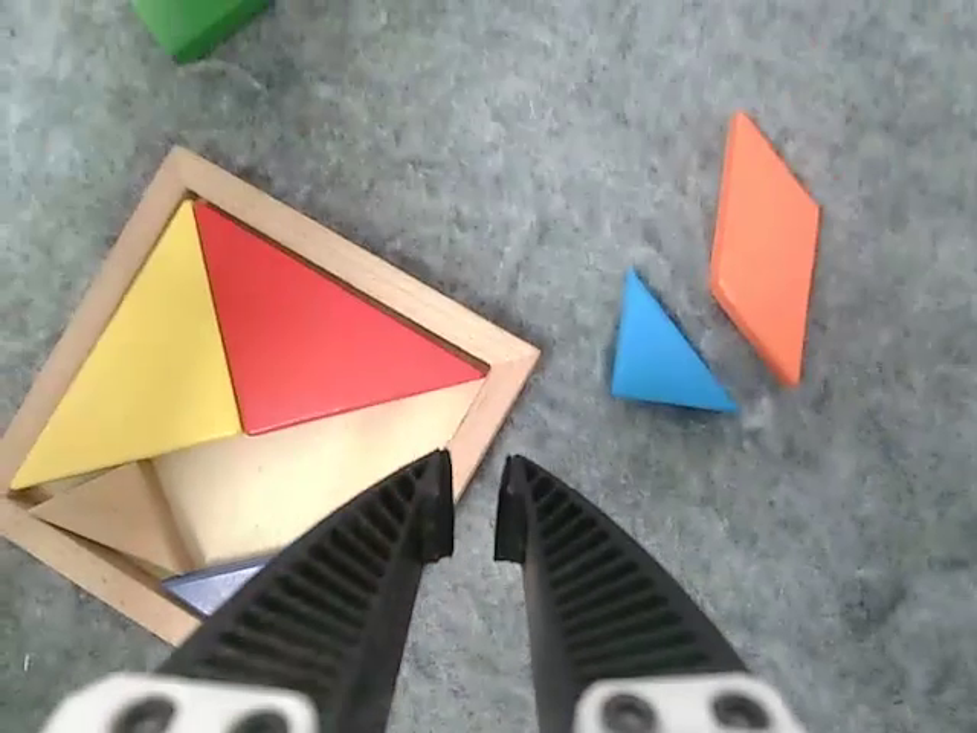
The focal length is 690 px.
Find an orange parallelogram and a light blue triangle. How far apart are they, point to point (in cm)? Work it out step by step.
Orange parallelogram: at (768, 243), depth ≈ 18.3 cm
Light blue triangle: at (661, 359), depth ≈ 18.4 cm
Gap across the image ≈ 4.2 cm
Depth gap = 18.4 - 18.3 = 0.1 cm
Distance = √(gap across the image² + depth gap²) = √(4.2² + 0.1²) = 4.2 cm
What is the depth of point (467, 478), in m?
0.187
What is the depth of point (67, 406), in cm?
19.3
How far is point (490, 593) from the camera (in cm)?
19.2
